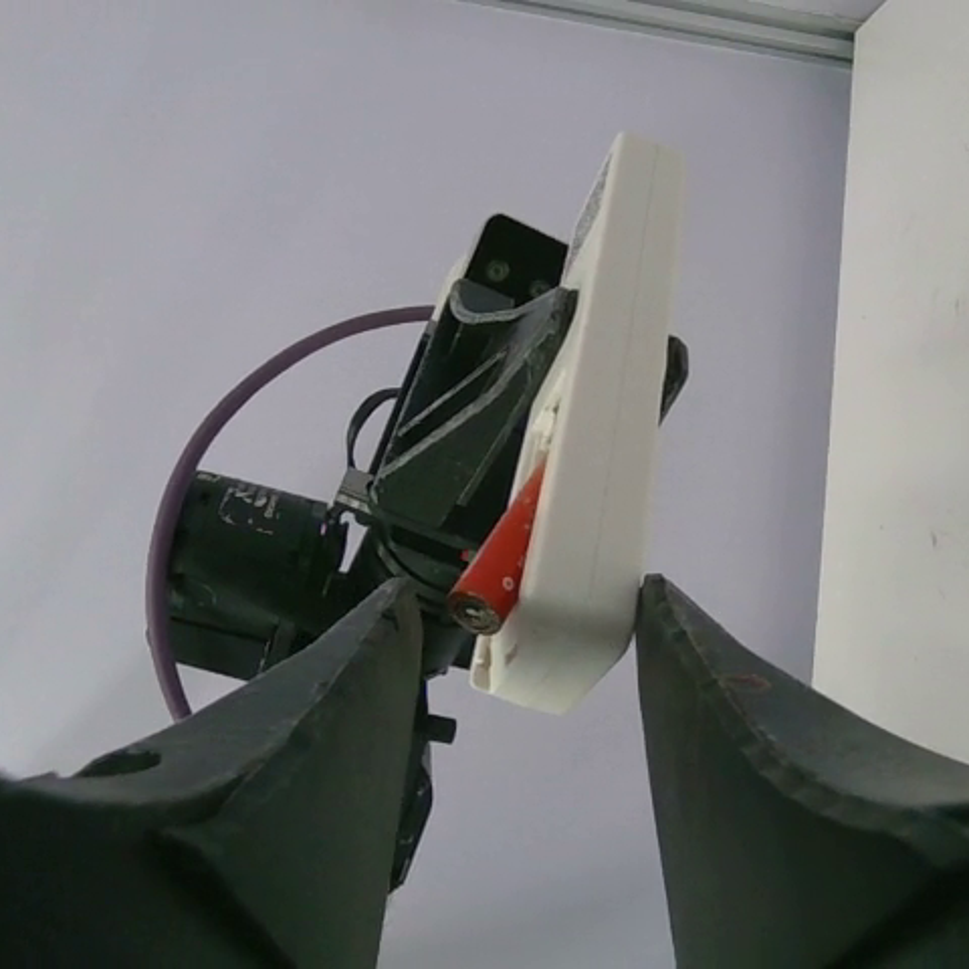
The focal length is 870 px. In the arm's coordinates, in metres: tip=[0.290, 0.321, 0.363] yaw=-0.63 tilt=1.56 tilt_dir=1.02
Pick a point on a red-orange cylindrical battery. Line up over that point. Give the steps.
Red-orange cylindrical battery: pixel (485, 594)
Going straight down, the gripper lands at: (534, 596)
Offset right in the picture ≈ 0.002 m
Offset up in the picture ≈ -0.001 m
Picture right, in the arm's axes = (cos(yaw), sin(yaw)) = (cos(-0.63), sin(-0.63)) = (0.808, -0.589)
Picture up, in the arm's axes = (-sin(yaw), cos(yaw)) = (0.589, 0.808)
Move = offset right × picture right + offset up × picture up = 0.002 × (0.808, -0.589) + (-0.001) × (0.589, 0.808) = (0.001, -0.002) m
Goal = tip + move = (0.290, 0.321) + (0.001, -0.002) = (0.291, 0.319) m
Length of the move = √(0.001² + (-0.002)²) = 0.002 m
Lined up before the move (within 0.02 m)? 0.002 < 0.02, so yes
